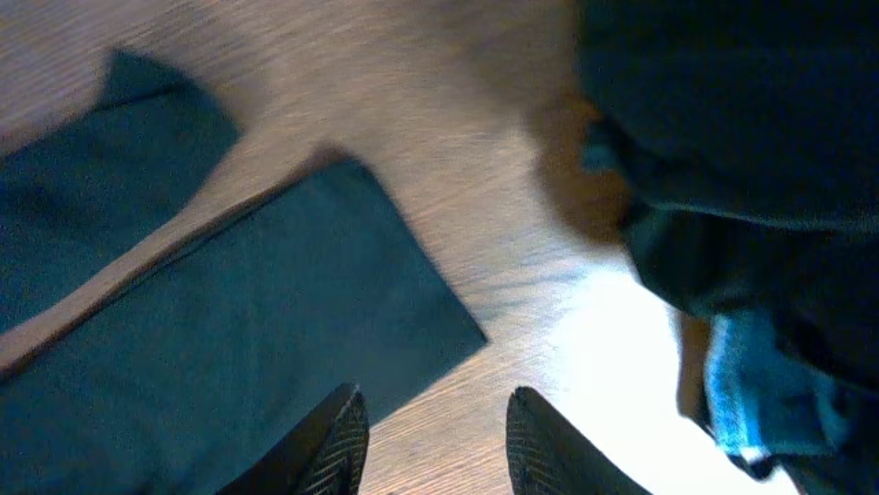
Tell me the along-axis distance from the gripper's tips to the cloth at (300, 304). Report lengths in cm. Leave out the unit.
13.2
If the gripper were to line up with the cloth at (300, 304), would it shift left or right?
left
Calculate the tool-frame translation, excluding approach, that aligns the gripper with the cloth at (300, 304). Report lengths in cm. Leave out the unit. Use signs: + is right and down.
-7.3, 5.6
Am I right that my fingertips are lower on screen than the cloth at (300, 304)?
yes
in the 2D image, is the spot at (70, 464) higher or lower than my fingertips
lower
